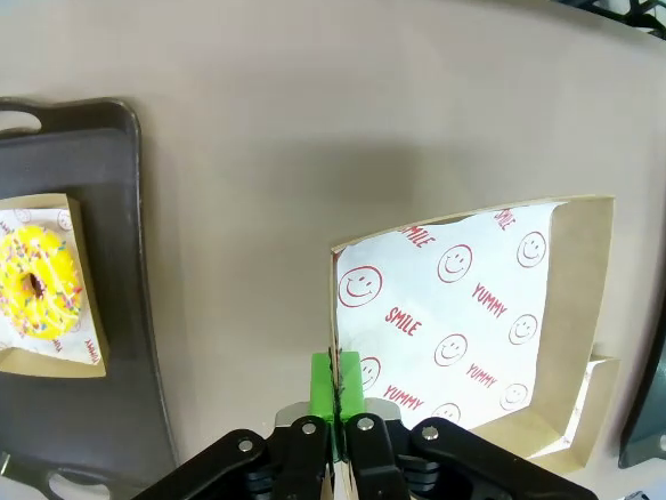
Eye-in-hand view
The point at 224,290 is how far from the camera?
Around 30.7 cm.

The point at 154,62 is how far from the camera?
Around 26.6 cm.

The point at 253,183 is how far from the camera?
Around 29.1 cm.

The point at 360,401 is how far from the camera?
Around 11.4 cm.

The point at 514,440 is how far from the camera?
Around 18.9 cm.

